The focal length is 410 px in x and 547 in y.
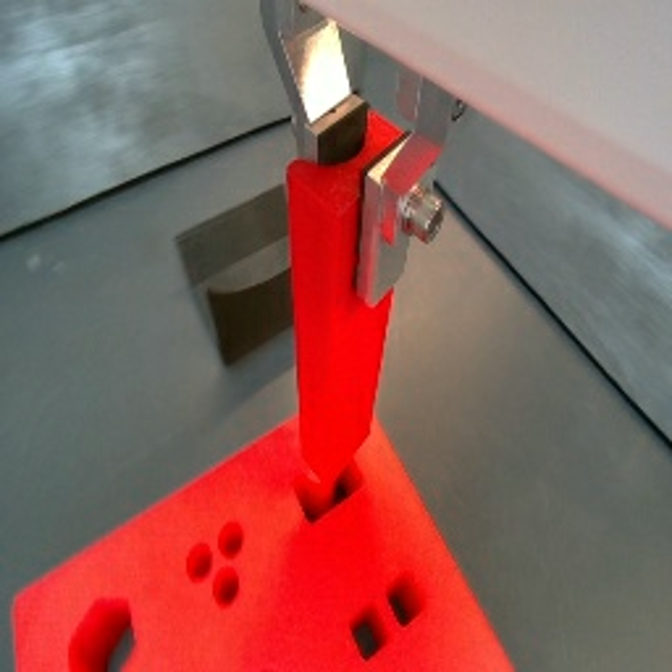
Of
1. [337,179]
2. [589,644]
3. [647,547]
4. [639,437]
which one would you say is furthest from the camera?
[639,437]

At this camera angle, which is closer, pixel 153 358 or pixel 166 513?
pixel 166 513

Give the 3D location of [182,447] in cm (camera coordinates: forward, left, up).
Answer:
(32.5, 11.5, -6.5)

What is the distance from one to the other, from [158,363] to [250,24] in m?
0.327

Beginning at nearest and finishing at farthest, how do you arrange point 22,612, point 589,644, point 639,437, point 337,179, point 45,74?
point 337,179 < point 22,612 < point 589,644 < point 639,437 < point 45,74

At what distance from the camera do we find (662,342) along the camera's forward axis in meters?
0.334

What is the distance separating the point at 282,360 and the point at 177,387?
3.57 inches

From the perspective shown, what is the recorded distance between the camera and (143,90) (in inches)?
18.00

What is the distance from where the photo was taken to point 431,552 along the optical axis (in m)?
0.244

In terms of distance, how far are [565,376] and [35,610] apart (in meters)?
0.406

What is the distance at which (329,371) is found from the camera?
0.167 m

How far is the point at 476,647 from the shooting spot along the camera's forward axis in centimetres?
22.1

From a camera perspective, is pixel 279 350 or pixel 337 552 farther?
pixel 279 350

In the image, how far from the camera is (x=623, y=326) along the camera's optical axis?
13.87 inches

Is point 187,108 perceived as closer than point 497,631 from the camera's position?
No

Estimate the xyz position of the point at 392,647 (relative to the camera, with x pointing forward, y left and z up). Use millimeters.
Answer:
(221, -35, -125)

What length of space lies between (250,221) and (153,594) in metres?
0.264

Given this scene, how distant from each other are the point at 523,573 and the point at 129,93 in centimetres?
51.4

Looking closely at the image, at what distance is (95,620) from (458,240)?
0.396 meters

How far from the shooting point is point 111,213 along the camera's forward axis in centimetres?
44.9

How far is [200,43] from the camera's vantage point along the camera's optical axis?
0.470 metres

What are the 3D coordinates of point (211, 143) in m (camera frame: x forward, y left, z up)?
(0.498, 0.142, 0.179)

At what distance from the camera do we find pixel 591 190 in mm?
374
